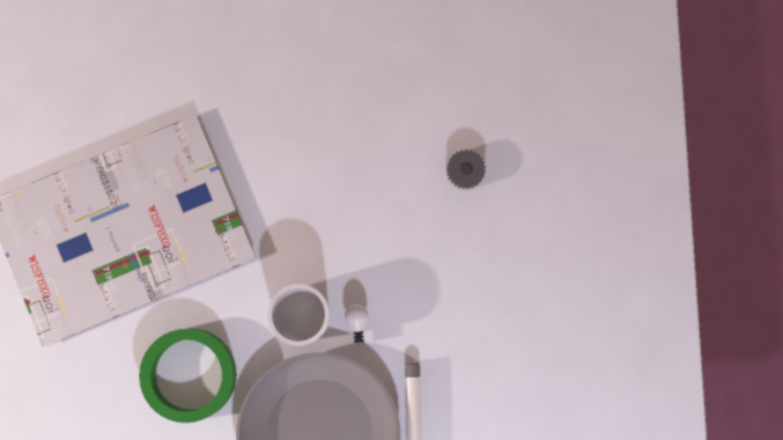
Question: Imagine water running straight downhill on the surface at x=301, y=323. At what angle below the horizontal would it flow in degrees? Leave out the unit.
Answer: 0

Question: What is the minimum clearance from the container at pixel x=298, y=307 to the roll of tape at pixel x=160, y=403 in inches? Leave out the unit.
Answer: 2.2

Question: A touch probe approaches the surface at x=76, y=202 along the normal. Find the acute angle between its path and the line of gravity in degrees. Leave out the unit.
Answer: 0

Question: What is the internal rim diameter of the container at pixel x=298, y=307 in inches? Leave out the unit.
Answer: 2.2

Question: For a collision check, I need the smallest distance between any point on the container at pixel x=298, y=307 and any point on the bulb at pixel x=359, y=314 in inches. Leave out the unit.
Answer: 0.6

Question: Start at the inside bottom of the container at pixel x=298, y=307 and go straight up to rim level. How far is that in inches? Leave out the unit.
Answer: 1.7

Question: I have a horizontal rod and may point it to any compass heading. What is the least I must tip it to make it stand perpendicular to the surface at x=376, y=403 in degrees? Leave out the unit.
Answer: 63

